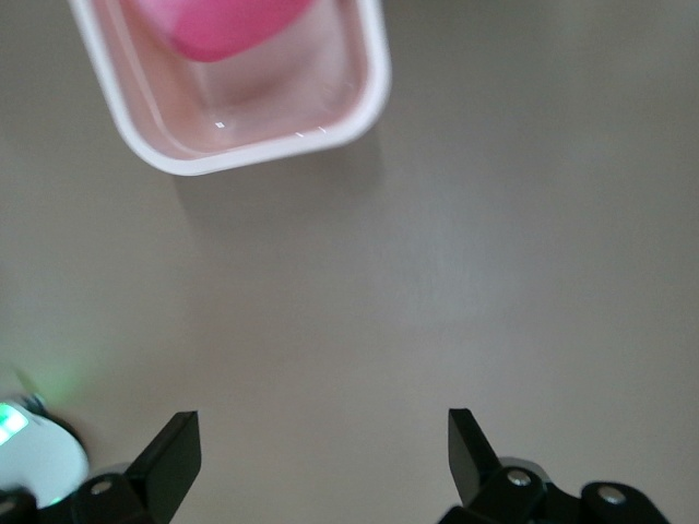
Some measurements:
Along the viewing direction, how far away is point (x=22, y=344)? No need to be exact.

23 in.

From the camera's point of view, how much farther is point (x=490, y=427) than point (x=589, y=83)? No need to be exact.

5 in.

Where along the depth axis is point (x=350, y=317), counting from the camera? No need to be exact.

22 in.

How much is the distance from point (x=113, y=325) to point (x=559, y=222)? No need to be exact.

23 in.

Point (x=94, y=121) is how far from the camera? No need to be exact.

19 in.

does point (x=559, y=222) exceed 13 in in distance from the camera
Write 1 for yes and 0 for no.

1

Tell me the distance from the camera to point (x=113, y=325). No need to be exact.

22 in.

